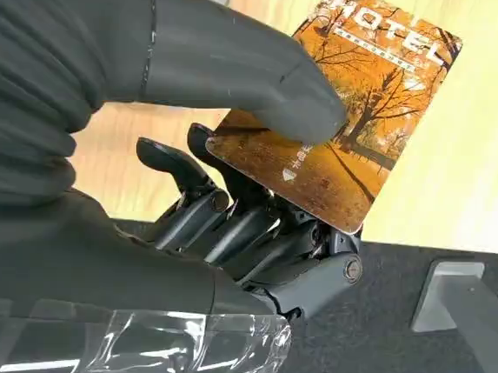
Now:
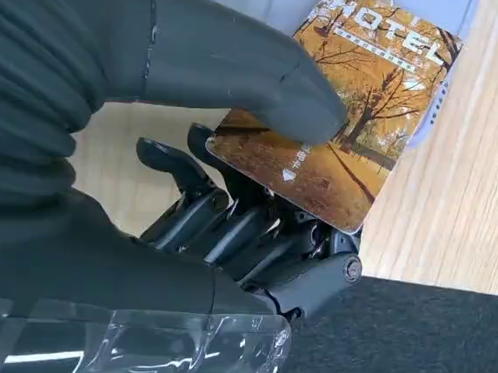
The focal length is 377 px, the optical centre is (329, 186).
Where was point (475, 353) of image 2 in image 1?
[378, 295]
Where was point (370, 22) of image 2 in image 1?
moved
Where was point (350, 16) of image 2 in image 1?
moved
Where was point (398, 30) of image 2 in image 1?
moved
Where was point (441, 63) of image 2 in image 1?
moved
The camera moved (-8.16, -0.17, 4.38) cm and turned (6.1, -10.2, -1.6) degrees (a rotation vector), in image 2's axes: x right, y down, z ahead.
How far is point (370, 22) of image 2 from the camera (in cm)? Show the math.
In image 1: it moved, so can't triangulate
Depth ≈ 15.5 cm
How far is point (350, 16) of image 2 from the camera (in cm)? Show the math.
In image 1: it moved, so can't triangulate
Depth ≈ 15.4 cm
